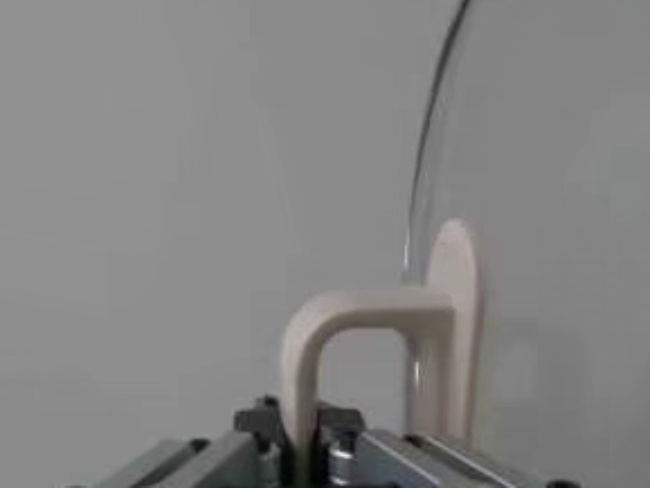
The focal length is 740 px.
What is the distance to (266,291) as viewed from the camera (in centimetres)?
64.4

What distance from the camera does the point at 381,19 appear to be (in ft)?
1.896

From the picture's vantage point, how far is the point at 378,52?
23.01 inches

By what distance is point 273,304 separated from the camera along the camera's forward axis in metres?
0.646

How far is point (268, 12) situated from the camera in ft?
1.921

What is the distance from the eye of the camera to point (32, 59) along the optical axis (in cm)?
60.8
